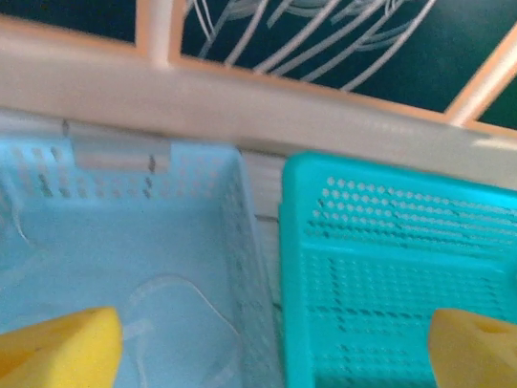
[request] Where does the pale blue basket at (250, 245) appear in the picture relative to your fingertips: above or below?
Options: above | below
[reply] above
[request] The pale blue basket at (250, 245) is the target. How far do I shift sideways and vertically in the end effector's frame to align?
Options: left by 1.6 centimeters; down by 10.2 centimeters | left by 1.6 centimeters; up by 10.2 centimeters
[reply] left by 1.6 centimeters; down by 10.2 centimeters
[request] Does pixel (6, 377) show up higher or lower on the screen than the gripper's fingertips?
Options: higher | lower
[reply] lower
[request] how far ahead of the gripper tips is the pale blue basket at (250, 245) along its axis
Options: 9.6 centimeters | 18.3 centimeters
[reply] 18.3 centimeters
